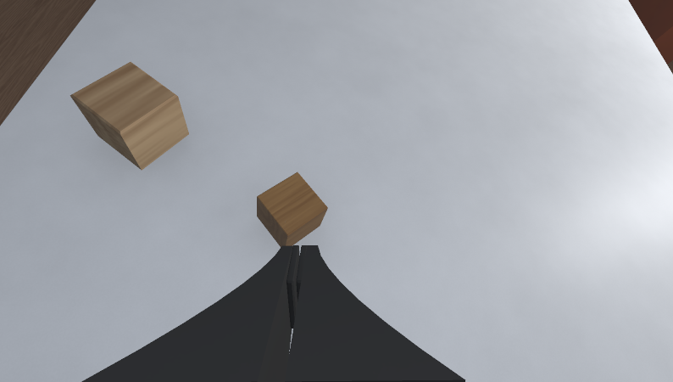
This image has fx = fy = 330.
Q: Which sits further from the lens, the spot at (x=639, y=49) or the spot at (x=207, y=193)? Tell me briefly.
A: the spot at (x=639, y=49)
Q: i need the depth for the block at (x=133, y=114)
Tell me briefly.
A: Roughly 0.176 metres.
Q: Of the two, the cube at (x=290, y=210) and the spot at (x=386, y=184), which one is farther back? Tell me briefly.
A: The spot at (x=386, y=184) sits farther back.
